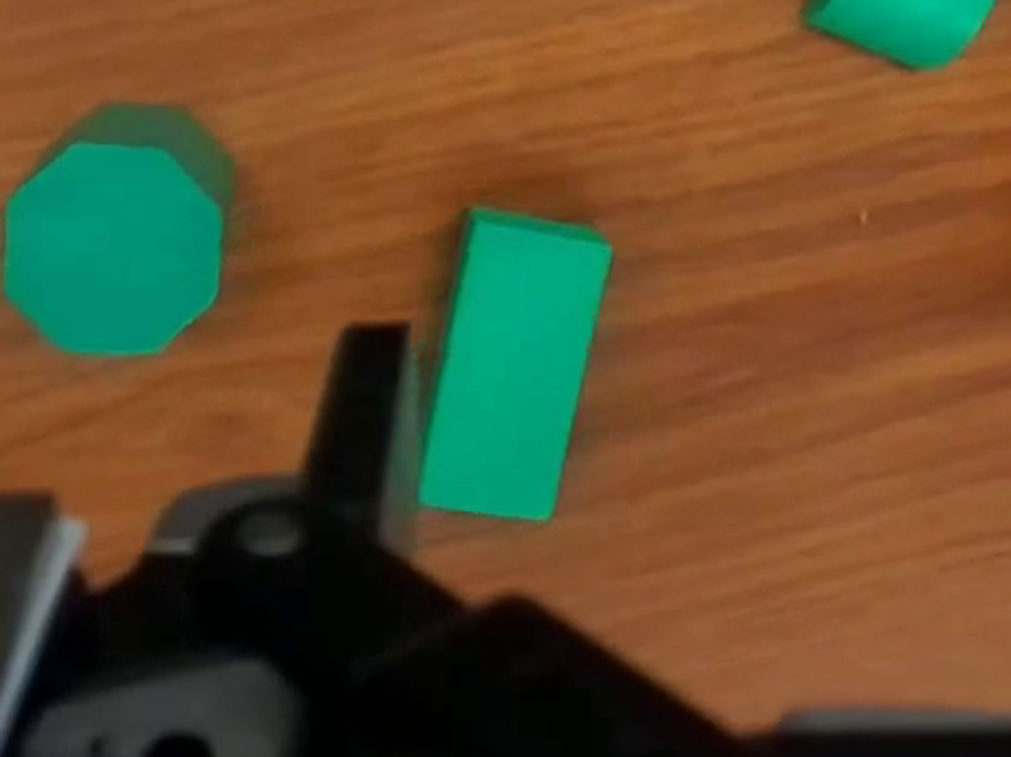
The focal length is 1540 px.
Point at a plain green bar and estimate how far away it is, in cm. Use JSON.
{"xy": [538, 261], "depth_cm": 31.3}
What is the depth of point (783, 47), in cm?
33.0
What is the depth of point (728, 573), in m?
0.359
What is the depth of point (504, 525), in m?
0.347
